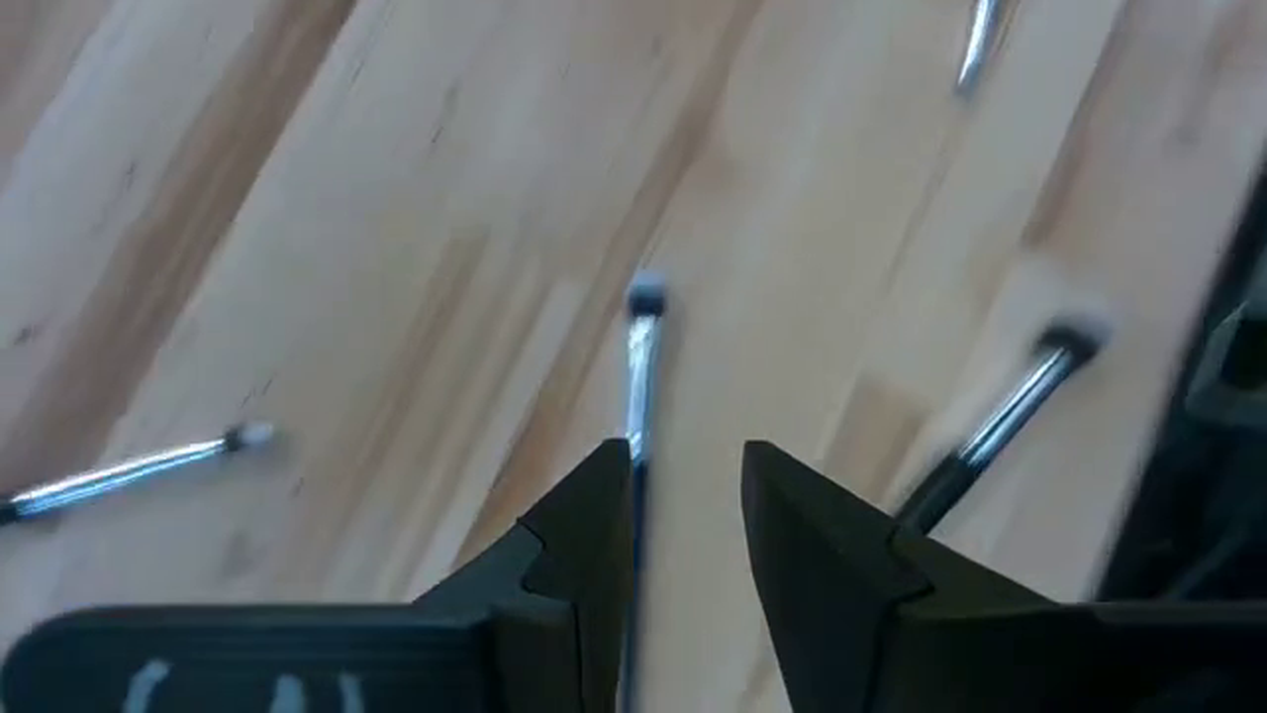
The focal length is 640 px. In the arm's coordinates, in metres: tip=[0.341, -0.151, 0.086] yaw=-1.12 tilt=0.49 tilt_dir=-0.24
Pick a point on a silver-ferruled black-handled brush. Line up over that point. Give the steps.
Silver-ferruled black-handled brush: pixel (76, 488)
Where the gripper would land: (584, 436)
Gap right in the image ~ -0.122 m
Gap up in the image ~ -0.010 m
Image right, in the arm's axes = (cos(yaw), sin(yaw)) = (cos(-1.12), sin(-1.12)) = (0.436, -0.900)
Image up, in the arm's axes = (-sin(yaw), cos(yaw)) = (0.900, 0.436)
Move = gap right * image right + gap up * image up = -0.122 * (0.436, -0.900) + (-0.010) * (0.900, 0.436) = (-0.062, 0.105) m
Target = tip + move = (0.341, -0.151) + (-0.062, 0.105) = (0.279, -0.046) m
Length of the move = sqrt((-0.062)**2 + 0.105**2) = 0.122 m
Lined up to begin with (within 0.02 m)? 0.122 >= 0.02, so no
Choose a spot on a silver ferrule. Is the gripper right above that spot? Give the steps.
Silver ferrule: pixel (644, 325)
Where the gripper would land: (584, 436)
Gap right in the image ~ 0.017 m
Gap up in the image ~ 0.032 m
Image right, in the arm's axes = (cos(yaw), sin(yaw)) = (cos(-1.12), sin(-1.12)) = (0.436, -0.900)
Image up, in the arm's axes = (-sin(yaw), cos(yaw)) = (0.900, 0.436)
Move = gap right * image right + gap up * image up = 0.017 * (0.436, -0.900) + 0.032 * (0.900, 0.436) = (0.036, -0.001) m
Target = tip + move = (0.341, -0.151) + (0.036, -0.001) = (0.377, -0.152) m
Length of the move = sqrt(0.036**2 + (-0.001)**2) = 0.036 m
Lined up (within 0.02 m)? 0.036 >= 0.02, so no
